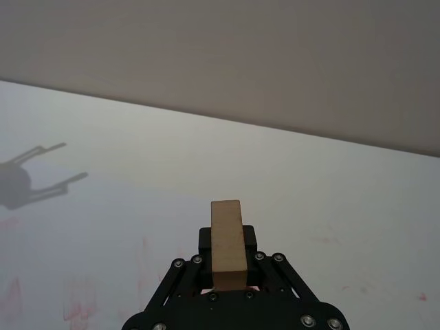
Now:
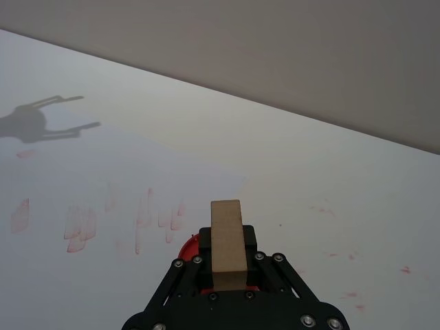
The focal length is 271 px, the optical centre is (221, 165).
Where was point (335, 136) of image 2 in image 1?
[328, 151]
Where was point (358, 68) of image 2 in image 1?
[342, 81]
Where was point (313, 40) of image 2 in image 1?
[293, 58]
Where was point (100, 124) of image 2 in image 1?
[87, 174]
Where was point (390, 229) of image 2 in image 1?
[398, 252]
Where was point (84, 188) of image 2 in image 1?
[79, 254]
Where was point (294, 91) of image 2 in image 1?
[280, 109]
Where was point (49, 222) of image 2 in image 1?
[46, 301]
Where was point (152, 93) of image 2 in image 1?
[136, 129]
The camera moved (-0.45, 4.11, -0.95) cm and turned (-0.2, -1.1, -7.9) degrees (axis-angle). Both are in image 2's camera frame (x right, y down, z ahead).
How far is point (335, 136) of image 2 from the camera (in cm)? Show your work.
Same point in image 1: (328, 151)
Lens distortion: small
With the camera's turn undone = (328, 151) rotated by (0.2, 1.1, 7.9) degrees = (335, 165)
Parallax in y = 165 - 136 = 29 px
Pixels from centre = 165 - 165 = 0 px
Depth = (focal length · move down - pixels from centre · move ahead) / parallax = (271 · 4.11 - 0 · (-0.95)) / 29 = (1113.81 - 0) / 29 = 1113.81 / 29 = 38.4 cm
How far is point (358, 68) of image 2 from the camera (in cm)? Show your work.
Same point in image 1: (342, 81)
Lens distortion: small
With the camera's turn undone = (342, 81) rotated by (0.2, 1.1, 7.9) degrees = (359, 97)
Parallax in y = 97 - 68 = 29 px
Pixels from centre = 97 - 165 = -68 px
Depth = (focal length · move down - pixels from centre · move ahead) / parallax = (271 · 4.11 - (-68) · (-0.95)) / 29 = (1113.81 - 64.6) / 29 = 1049.21 / 29 = 36.2 cm
